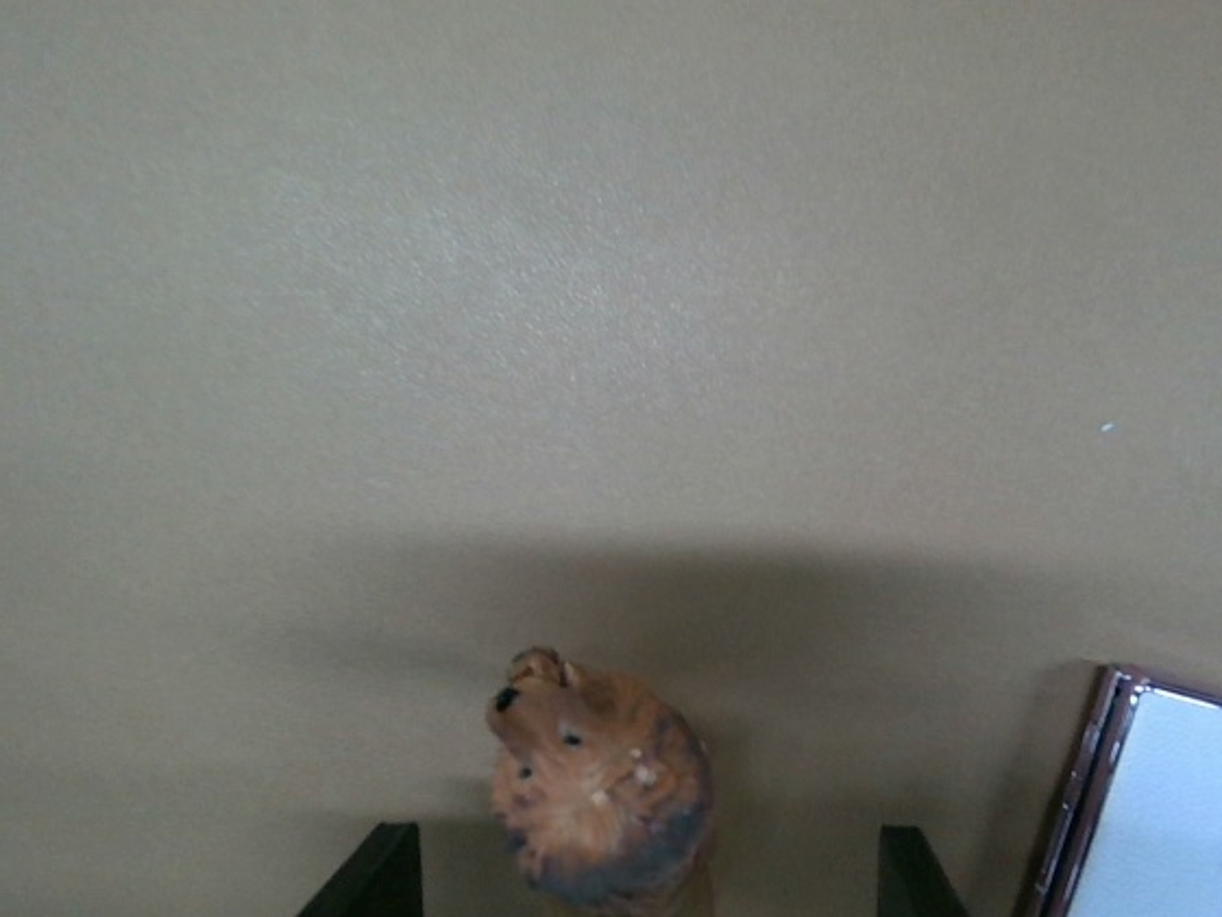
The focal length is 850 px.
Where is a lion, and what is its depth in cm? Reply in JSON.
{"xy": [608, 807], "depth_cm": 12.1}
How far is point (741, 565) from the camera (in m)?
0.19
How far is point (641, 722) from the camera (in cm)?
12.8
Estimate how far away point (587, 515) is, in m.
0.18
